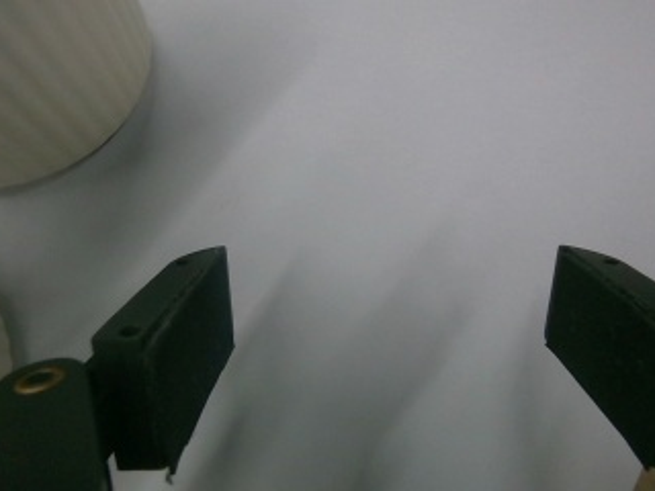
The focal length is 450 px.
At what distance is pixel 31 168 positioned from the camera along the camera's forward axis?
0.122 m

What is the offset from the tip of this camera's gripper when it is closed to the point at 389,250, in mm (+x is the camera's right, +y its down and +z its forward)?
(5, -6, 23)

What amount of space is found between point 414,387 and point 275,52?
0.119 metres

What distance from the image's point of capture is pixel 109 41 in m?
0.117

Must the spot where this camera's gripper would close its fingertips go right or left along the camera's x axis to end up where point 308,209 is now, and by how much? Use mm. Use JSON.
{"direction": "left", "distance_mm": 20}

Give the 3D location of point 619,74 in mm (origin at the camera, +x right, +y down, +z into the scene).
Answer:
(109, -64, 160)

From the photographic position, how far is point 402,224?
13.8 centimetres

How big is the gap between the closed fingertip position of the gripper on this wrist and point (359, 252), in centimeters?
2.3

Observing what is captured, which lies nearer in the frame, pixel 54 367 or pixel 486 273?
pixel 54 367

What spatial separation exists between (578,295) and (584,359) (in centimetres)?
1.2

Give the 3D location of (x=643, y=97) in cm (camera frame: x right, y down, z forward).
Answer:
(11.7, -5.5, 15.8)

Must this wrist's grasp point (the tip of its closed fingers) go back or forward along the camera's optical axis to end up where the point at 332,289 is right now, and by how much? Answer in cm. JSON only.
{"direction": "forward", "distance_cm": 1.8}

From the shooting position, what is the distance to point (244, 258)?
132mm

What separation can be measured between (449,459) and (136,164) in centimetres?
12.6

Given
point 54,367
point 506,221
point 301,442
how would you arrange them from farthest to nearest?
point 506,221, point 301,442, point 54,367

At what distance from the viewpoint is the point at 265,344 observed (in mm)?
126

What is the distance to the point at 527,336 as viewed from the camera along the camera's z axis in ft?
0.428

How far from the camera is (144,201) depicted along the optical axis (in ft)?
0.445

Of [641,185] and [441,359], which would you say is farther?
[641,185]

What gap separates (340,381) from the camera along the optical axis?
4.88 inches

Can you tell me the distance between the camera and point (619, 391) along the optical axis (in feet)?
0.240

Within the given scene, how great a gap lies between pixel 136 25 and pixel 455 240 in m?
0.116

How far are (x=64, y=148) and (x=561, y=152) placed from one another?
155 millimetres

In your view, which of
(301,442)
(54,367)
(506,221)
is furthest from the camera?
(506,221)

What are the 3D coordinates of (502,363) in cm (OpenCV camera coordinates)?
(5.1, 3.5, 12.8)

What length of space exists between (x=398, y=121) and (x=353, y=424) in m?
0.096
